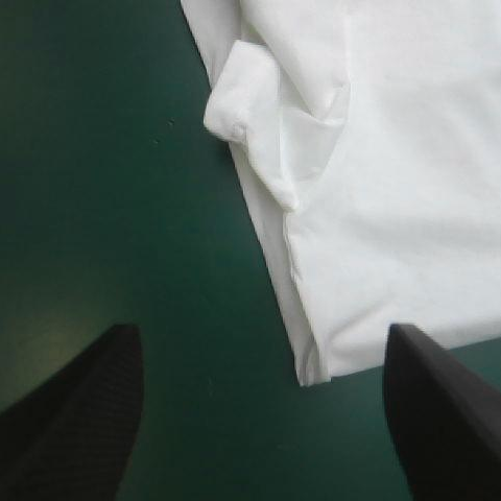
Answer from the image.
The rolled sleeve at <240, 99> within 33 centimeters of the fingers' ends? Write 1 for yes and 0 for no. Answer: 1
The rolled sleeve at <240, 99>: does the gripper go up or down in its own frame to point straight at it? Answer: up
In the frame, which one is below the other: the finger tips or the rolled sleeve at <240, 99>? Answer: the finger tips
